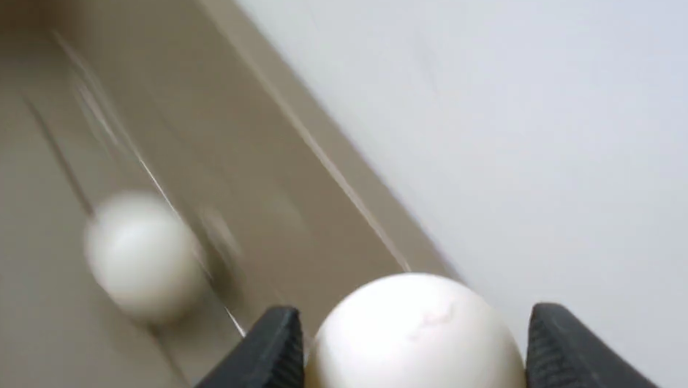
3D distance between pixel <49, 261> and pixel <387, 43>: 17.0 cm
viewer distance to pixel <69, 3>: 35.6 cm
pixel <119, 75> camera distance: 35.4 cm
